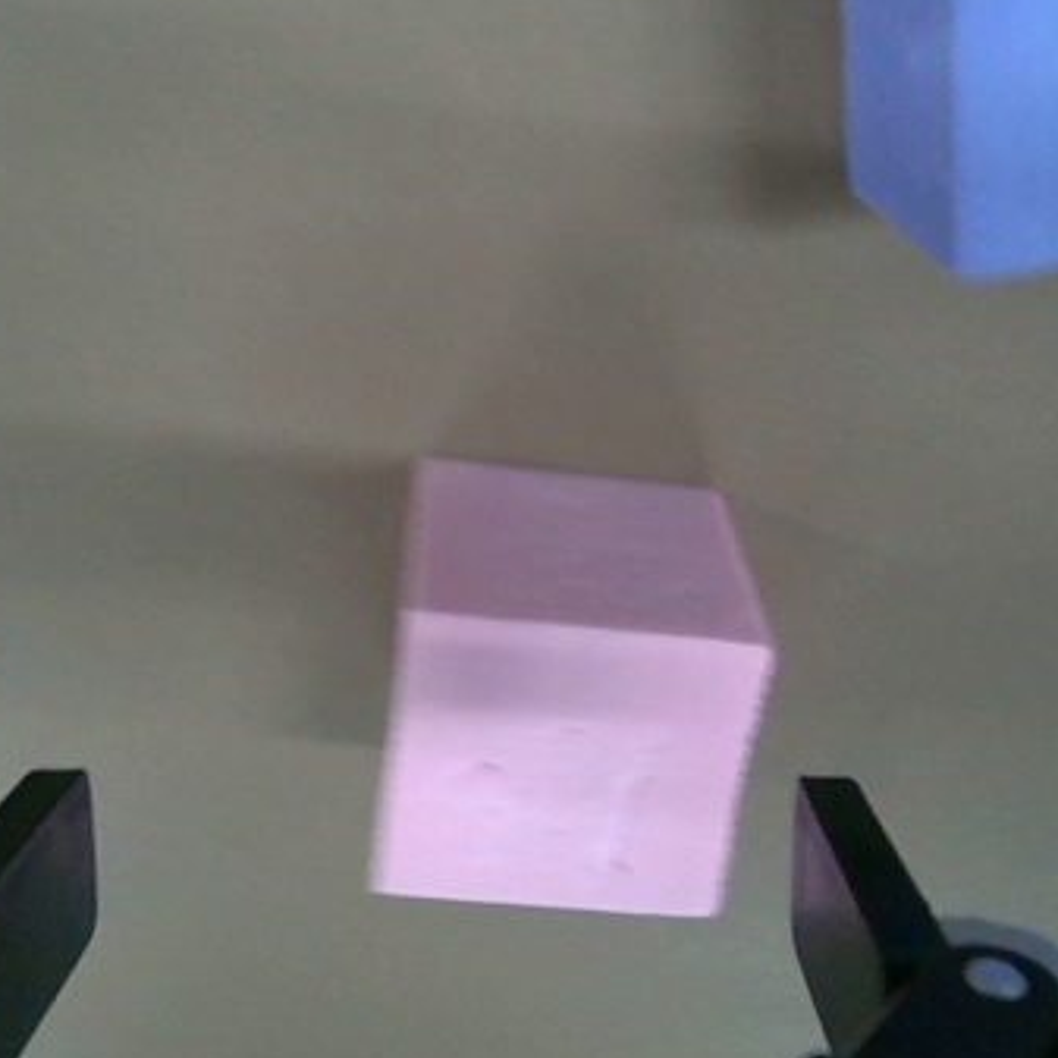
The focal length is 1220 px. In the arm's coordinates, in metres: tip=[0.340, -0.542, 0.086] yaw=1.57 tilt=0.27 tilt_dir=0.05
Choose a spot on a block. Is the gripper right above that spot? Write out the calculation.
Block: at (582, 632)
Spot straight below the gripper: (450, 694)
Error right in the picture ≈ 0.021 m
Error up in the picture ≈ 0.013 m
Picture right, in the arm's axes = (cos(yaw), sin(yaw)) = (cos(1.57), sin(1.57)) = (0.001, 1.000)
Picture up, in the arm's axes = (-sin(yaw), cos(yaw)) = (-1.000, 0.001)
Move = error right · picture right + error up · picture up = 0.021 · (0.001, 1.000) + 0.013 · (-1.000, 0.001) = (-0.013, 0.021) m
Goal = tip + move = (0.340, -0.542) + (-0.013, 0.021) = (0.327, -0.521) m
Distance to move = √((-0.013)² + 0.021²) = 0.025 m
Lined up (within 0.02 m)? 0.025 ≥ 0.02, so no
